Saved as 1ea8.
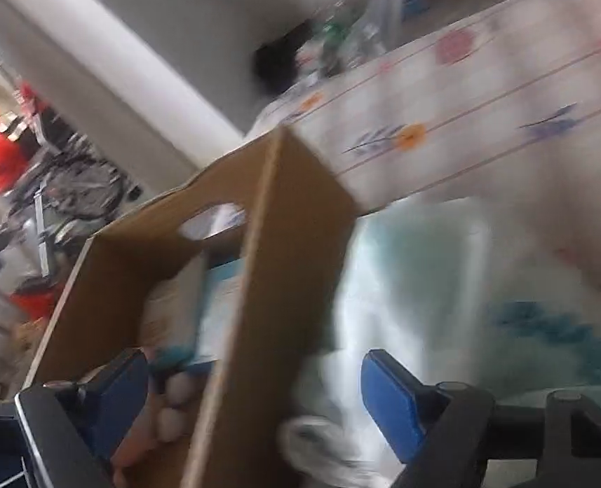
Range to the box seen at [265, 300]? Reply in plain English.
I'd say 326 millimeters.

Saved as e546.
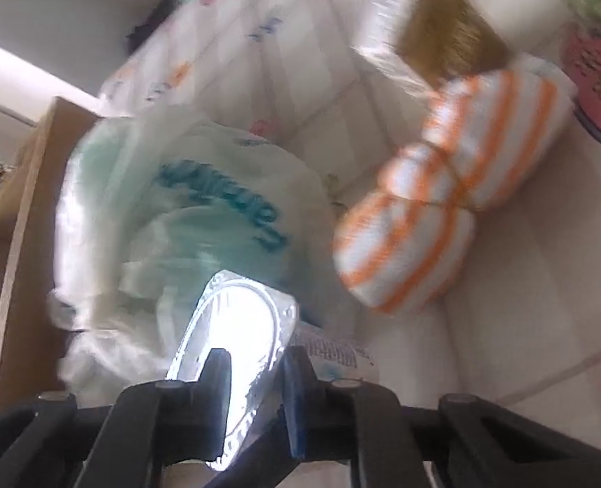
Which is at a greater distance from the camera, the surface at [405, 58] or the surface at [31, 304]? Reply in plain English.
I think the surface at [31, 304].

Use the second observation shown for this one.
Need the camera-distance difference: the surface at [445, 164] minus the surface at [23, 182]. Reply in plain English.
-355 millimeters.

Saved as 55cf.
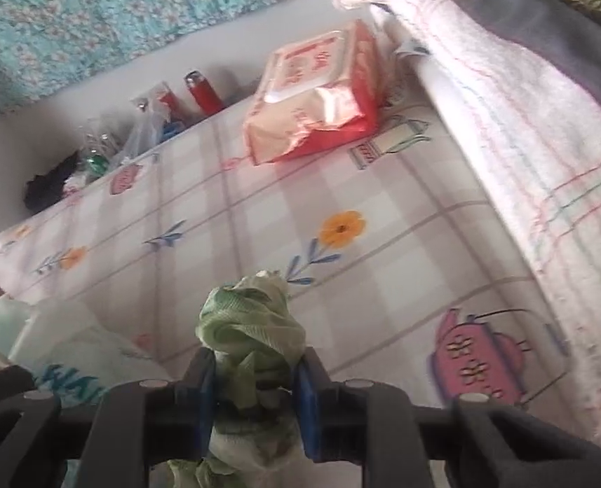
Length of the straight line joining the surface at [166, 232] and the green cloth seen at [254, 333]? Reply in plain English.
~390 millimeters

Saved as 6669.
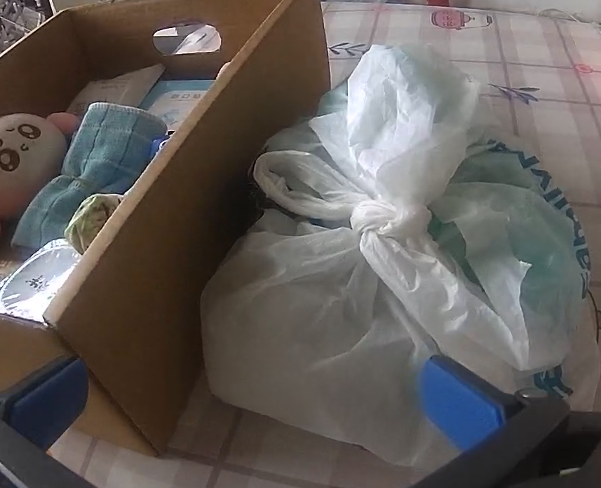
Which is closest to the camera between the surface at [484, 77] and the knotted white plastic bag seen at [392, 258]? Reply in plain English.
The knotted white plastic bag seen at [392, 258] sits closer.

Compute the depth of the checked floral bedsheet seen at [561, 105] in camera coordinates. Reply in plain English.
Close to 431 millimeters.

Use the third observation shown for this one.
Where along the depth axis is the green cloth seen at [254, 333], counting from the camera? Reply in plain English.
Roughly 128 millimeters.

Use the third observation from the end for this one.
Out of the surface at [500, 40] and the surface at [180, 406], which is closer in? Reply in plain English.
Pretty sure it's the surface at [180, 406].

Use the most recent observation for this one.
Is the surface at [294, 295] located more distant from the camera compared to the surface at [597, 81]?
no

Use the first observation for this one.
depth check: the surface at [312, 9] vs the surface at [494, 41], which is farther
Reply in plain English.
It's the surface at [312, 9].

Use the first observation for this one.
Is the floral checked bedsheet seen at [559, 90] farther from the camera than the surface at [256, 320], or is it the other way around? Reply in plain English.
The floral checked bedsheet seen at [559, 90] is further away.

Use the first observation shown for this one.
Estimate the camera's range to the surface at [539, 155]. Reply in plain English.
I'd estimate 378 millimeters.

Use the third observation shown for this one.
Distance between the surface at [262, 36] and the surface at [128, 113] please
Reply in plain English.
Looks like 602 millimeters.

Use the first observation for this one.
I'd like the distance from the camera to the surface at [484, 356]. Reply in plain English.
Close to 220 millimeters.

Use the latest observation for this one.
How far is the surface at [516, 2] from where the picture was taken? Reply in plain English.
Estimated at 1685 millimeters.

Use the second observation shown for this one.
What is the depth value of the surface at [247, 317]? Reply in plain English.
The surface at [247, 317] sits about 142 millimeters away.

